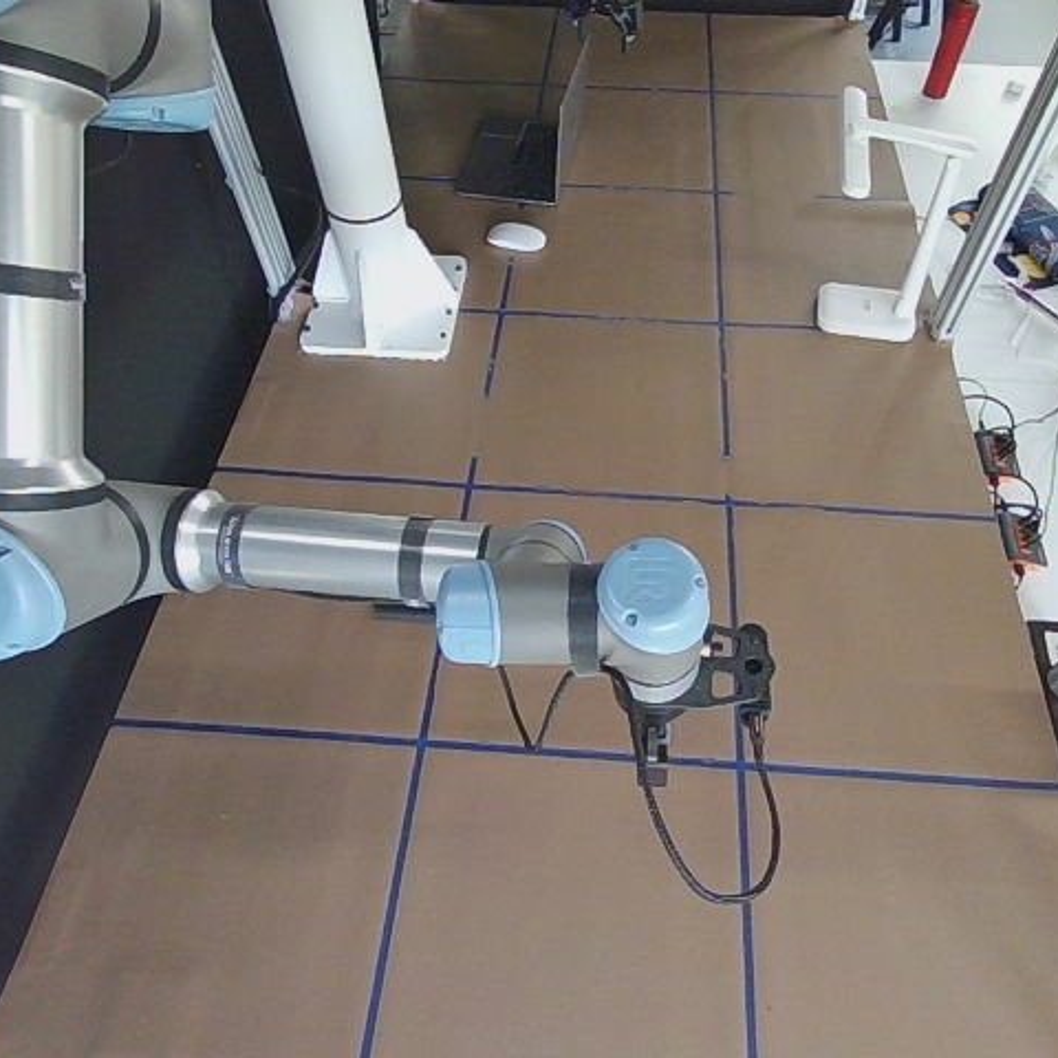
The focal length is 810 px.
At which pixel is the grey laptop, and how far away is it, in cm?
(516, 162), 173.8 cm
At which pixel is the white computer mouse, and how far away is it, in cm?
(514, 236), 157.4 cm
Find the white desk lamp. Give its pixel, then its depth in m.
(849, 309), 1.452 m
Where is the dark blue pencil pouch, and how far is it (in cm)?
(1043, 243), 171.6 cm
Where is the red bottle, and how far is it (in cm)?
(953, 34), 201.3 cm
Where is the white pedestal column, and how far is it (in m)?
(380, 289), 1.381 m
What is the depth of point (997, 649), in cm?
109.5
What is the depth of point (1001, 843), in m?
0.956
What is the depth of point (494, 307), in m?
1.494
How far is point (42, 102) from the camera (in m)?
0.543
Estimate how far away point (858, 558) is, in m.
1.184
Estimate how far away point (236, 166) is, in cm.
124.8
